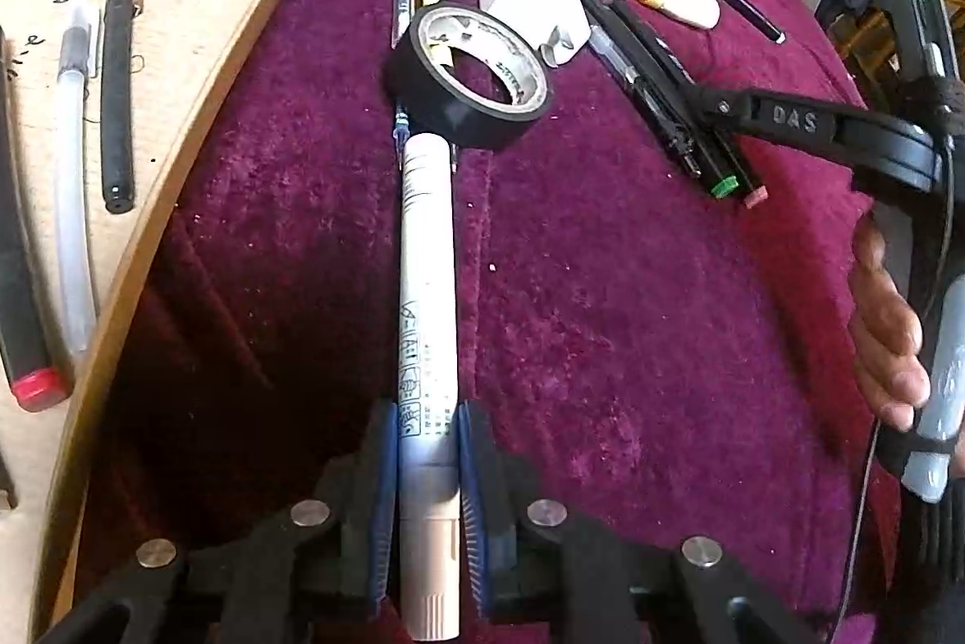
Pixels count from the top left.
1. The white marker at pixel 427,321: how wide?
0.6 in.
2. Is the white marker at pixel 427,321 farther from the camera than the purple cloth at pixel 637,305, or is it the other way around?
The purple cloth.
